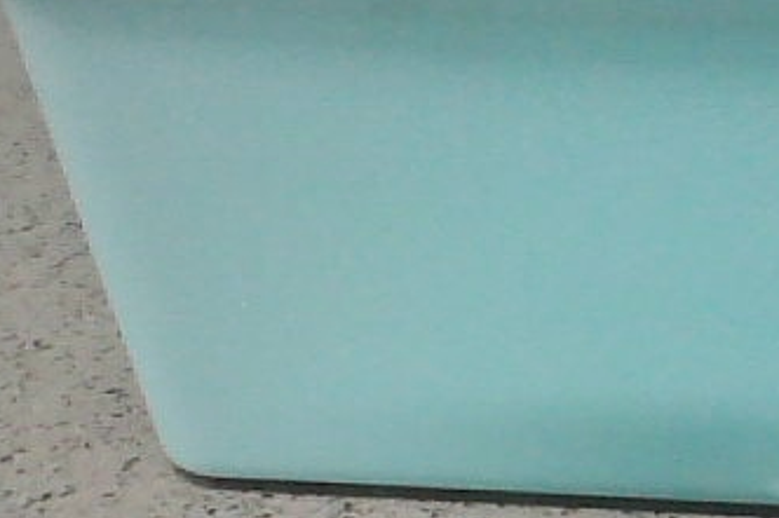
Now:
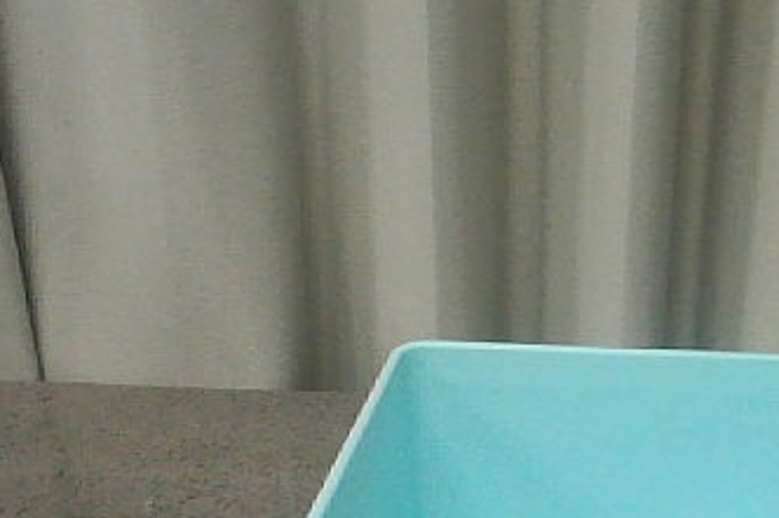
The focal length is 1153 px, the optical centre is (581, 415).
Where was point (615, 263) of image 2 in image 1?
out of view
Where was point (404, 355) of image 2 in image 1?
out of view
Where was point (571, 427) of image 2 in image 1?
out of view
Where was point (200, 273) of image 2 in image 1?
out of view
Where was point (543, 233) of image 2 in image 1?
out of view
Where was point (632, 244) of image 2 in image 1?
out of view
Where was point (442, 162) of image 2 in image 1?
out of view
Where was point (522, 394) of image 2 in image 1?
out of view
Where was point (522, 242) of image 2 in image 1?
out of view
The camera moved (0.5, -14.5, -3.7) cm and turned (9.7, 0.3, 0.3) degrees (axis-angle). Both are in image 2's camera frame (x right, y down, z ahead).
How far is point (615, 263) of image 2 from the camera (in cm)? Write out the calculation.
In image 1: out of view, so can't triangulate
Estimated depth ≈ 63.6 cm
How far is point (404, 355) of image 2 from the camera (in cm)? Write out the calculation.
In image 1: out of view, so can't triangulate
Estimated depth ≈ 46.2 cm
